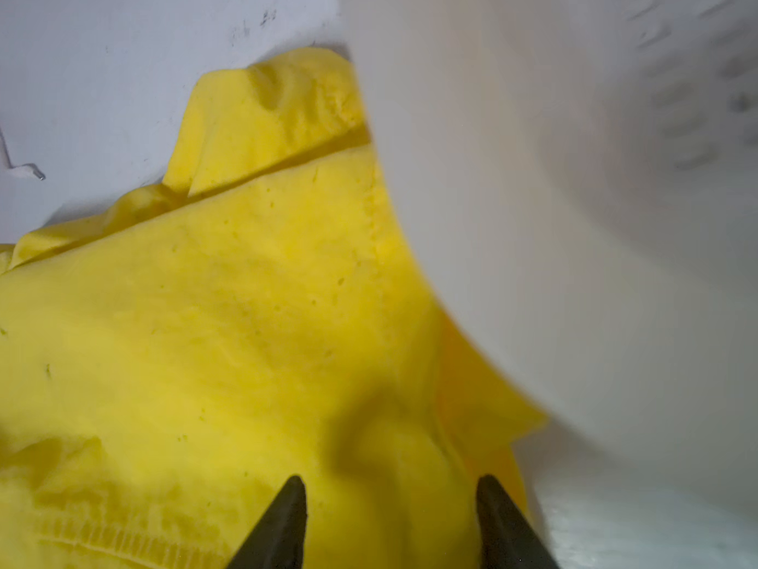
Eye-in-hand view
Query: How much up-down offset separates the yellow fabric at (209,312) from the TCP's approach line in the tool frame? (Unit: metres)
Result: Up: 0.019 m
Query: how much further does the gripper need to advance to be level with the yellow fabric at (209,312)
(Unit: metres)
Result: 0.054 m
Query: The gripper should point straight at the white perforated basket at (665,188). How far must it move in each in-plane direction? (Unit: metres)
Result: Right: 0.086 m, up: 0.061 m
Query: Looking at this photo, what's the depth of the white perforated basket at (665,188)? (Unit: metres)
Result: 0.113 m
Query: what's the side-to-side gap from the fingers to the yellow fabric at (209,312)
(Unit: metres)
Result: Left: 0.064 m
